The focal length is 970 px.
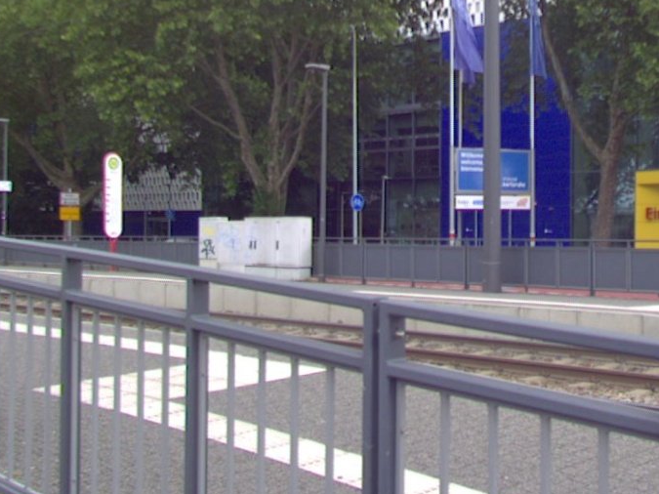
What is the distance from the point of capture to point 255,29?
32.7 m

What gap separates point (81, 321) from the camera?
17.9 m

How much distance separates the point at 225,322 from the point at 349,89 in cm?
2428

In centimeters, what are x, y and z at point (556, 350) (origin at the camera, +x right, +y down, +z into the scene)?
(285, 127, 1203)

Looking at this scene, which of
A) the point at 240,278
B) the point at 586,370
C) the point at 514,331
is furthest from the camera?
the point at 240,278

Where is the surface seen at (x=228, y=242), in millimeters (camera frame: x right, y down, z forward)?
(-2304, -105, 23455)

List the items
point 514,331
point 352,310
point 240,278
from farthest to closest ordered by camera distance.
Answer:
point 240,278 > point 352,310 > point 514,331

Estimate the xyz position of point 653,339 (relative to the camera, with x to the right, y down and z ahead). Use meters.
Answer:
(4.09, 1.14, 11.96)

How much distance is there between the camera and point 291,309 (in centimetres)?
1728

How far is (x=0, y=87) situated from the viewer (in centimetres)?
5054

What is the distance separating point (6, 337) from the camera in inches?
342

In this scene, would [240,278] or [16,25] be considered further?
[16,25]

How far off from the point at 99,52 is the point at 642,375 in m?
32.0

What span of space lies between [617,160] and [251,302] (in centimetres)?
2286

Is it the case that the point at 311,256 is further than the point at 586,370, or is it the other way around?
the point at 311,256

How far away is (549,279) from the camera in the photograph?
17.0 meters

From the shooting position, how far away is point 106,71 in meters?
38.0

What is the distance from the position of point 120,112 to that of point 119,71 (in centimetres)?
159

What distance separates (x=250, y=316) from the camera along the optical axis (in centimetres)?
1812

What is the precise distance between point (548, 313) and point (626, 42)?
73.3 feet

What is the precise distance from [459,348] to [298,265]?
881 centimetres

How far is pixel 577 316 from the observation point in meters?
12.8

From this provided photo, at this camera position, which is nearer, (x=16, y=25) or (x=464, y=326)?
(x=464, y=326)
